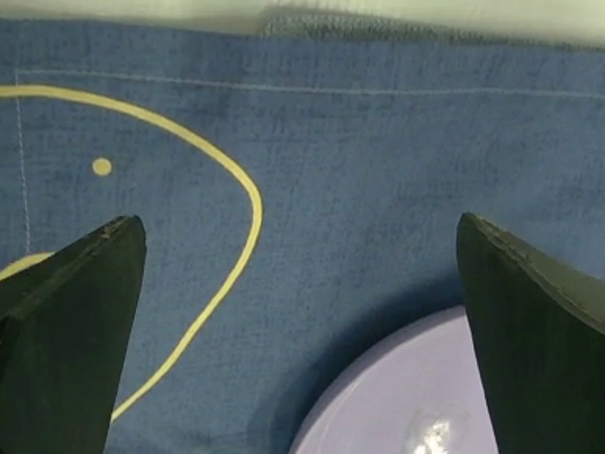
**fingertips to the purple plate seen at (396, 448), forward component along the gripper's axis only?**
8 mm

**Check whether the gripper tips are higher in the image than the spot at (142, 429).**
yes

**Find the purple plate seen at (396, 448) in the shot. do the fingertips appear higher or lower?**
higher

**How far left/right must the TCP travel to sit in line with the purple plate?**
right 55 mm

